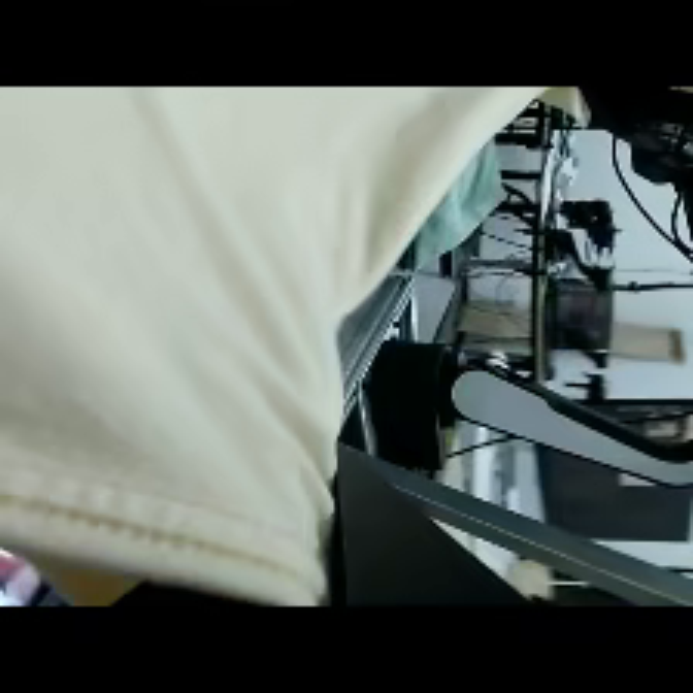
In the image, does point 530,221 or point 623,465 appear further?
point 530,221

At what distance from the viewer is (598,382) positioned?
3210mm

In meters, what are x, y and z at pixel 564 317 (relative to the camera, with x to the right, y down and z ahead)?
(1.035, -0.177, 3.178)

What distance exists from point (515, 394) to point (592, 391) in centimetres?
264.4

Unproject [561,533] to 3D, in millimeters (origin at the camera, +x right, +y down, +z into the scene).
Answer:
(177, 130, 552)

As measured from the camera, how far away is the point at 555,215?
9.790 feet

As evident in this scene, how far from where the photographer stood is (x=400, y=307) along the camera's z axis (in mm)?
894

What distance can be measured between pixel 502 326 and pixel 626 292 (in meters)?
0.527

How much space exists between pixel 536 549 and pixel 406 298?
0.440 meters

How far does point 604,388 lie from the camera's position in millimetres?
3200

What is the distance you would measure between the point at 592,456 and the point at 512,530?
0.249 meters

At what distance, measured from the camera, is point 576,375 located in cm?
322.7

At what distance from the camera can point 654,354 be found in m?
3.170

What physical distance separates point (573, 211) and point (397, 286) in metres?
2.369

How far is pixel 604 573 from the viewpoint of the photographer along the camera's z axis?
1.668ft

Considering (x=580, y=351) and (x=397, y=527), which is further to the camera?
(x=580, y=351)

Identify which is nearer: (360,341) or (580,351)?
(360,341)

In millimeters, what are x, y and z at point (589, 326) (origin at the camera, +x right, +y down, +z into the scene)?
(1137, -137, 3167)

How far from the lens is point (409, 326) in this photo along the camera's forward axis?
0.953 meters

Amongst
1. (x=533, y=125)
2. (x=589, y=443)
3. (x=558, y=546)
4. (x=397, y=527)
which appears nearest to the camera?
(x=397, y=527)

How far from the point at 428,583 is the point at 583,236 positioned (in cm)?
310.8

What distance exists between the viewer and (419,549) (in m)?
0.126

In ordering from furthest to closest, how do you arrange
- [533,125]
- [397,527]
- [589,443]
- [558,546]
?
[533,125] > [589,443] > [558,546] > [397,527]
